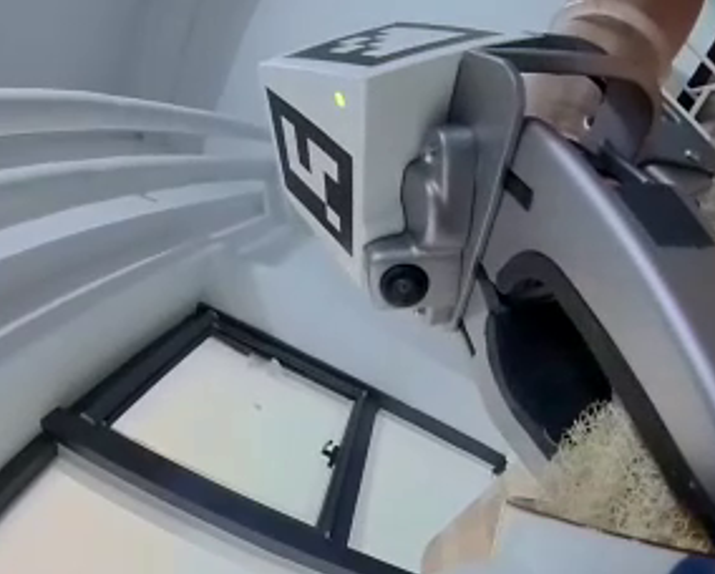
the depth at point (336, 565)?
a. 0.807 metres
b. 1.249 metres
a. 0.807 metres
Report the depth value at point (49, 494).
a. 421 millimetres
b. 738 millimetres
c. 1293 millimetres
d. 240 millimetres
b. 738 millimetres
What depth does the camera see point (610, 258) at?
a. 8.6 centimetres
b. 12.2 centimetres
a. 8.6 centimetres
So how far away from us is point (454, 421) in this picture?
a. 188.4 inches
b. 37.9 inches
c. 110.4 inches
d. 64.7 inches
d. 64.7 inches
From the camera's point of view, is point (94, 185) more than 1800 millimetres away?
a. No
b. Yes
a. No
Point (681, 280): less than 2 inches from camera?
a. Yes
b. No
b. No
